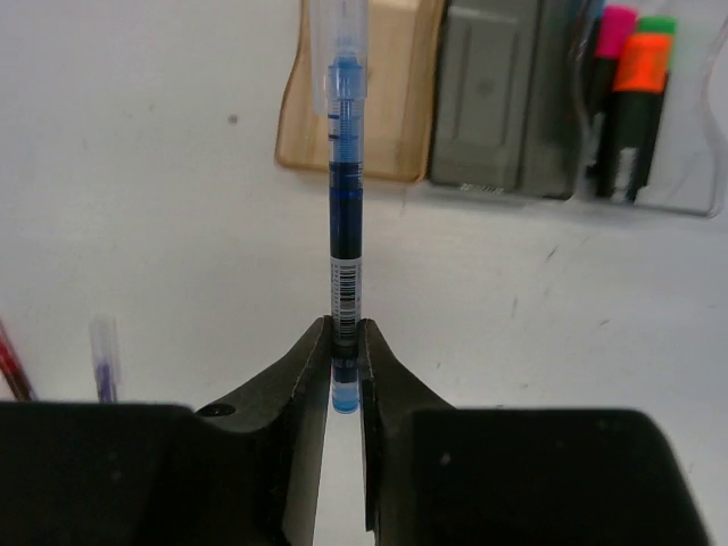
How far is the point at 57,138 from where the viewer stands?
0.298 metres

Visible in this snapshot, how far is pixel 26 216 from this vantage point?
0.301 metres

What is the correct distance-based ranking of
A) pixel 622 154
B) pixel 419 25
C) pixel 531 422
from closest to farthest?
pixel 531 422 → pixel 622 154 → pixel 419 25

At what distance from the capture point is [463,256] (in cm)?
30.3

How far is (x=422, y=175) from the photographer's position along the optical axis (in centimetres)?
29.9

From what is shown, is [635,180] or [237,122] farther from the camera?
[237,122]

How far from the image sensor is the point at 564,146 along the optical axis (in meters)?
0.288

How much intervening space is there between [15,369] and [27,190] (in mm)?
123

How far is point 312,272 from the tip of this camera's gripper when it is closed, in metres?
0.158

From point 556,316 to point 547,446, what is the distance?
0.977 ft

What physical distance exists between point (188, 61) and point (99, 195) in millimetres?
108

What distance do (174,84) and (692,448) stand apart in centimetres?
43.7

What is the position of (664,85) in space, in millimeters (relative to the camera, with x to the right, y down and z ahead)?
(191, -124, 281)

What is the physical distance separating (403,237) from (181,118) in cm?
16.9

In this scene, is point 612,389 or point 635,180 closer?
point 635,180

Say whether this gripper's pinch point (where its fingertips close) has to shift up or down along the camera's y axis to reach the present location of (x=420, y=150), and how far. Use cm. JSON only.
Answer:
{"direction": "up", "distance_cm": 10.3}

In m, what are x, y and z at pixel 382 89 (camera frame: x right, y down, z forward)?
(0.012, -0.127, 0.296)

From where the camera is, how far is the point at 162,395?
308 millimetres

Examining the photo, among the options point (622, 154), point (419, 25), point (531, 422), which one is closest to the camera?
point (531, 422)

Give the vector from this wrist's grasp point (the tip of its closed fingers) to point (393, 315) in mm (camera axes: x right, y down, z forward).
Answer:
(26, 8, 156)

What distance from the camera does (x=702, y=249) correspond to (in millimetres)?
303

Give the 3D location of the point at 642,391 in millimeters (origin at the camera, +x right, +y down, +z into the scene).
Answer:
(194, 78, 308)

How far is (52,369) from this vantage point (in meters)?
0.307

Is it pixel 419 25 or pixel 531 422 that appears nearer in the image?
pixel 531 422

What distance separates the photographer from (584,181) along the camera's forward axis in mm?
297

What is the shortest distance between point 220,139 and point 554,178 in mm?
226

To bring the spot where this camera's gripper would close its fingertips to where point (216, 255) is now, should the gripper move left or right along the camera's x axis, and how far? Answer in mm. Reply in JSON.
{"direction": "left", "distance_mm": 94}
